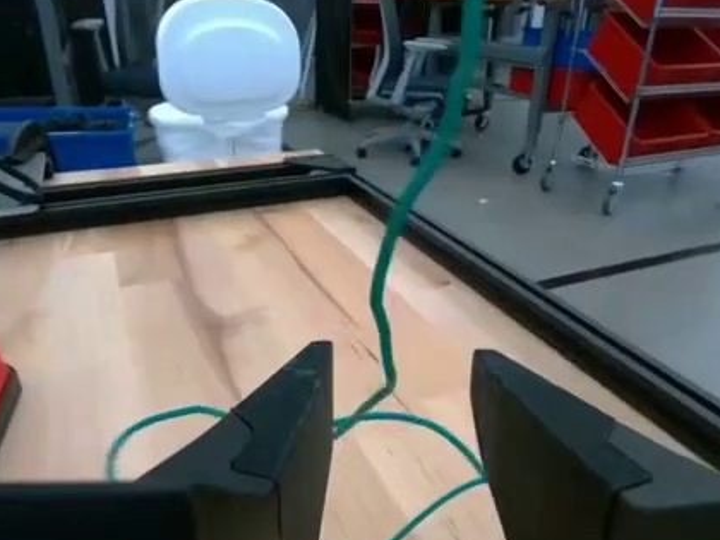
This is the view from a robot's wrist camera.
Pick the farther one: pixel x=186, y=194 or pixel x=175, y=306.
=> Pixel x=186, y=194
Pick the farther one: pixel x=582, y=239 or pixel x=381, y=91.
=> Pixel x=381, y=91
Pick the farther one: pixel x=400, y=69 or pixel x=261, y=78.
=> Pixel x=400, y=69
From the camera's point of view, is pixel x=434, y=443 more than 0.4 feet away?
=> Yes
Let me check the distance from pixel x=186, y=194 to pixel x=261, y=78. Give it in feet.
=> 4.1 feet
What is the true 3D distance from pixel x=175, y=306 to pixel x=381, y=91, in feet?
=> 10.7 feet
